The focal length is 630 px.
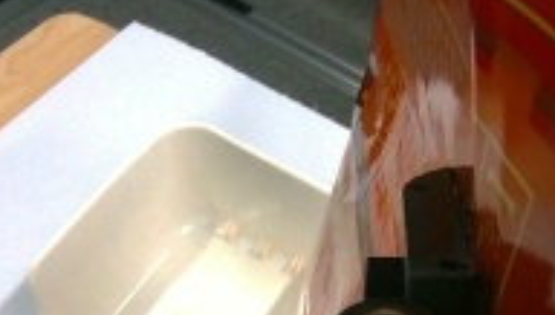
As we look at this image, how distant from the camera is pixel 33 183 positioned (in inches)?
17.74

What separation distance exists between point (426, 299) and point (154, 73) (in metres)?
0.461

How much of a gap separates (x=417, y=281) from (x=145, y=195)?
12.35 inches

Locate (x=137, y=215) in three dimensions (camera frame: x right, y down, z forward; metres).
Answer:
(-0.078, 0.034, 0.379)

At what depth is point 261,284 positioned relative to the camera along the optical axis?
1.351 feet

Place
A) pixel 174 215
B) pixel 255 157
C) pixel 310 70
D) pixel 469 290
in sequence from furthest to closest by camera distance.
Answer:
pixel 310 70 → pixel 174 215 → pixel 255 157 → pixel 469 290

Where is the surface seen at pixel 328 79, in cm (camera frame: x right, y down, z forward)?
(11.8, -17.4, 143.2)

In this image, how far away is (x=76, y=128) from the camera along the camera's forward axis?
482 mm

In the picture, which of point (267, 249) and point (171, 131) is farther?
point (267, 249)

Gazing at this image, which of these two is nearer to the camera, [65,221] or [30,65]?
[65,221]

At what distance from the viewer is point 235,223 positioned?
16.68 inches

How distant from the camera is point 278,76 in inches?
56.07

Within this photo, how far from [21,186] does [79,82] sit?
98mm

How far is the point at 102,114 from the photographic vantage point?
491 mm

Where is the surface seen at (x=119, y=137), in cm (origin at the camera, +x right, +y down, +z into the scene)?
(-10.9, -1.3, 47.9)

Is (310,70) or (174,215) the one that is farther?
(310,70)

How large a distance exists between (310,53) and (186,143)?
44.45 inches

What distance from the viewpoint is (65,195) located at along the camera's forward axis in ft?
1.465

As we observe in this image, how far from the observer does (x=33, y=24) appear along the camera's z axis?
1450mm

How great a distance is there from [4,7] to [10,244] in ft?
3.874

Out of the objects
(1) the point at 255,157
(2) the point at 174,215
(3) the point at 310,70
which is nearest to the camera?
(1) the point at 255,157

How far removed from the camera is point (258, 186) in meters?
0.385

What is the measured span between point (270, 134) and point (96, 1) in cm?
114.2
